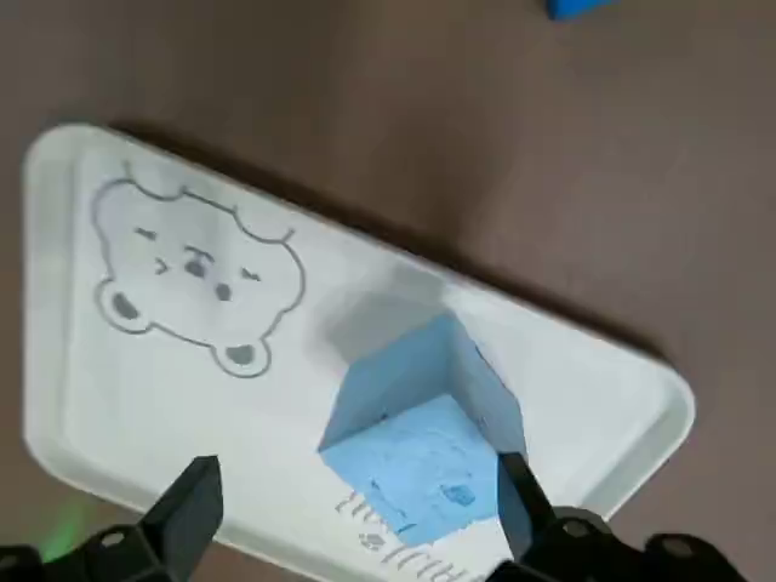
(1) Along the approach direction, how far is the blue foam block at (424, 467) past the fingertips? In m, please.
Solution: 0.009 m
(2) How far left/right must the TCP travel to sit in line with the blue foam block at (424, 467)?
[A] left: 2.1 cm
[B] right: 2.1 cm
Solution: [B] right: 2.1 cm
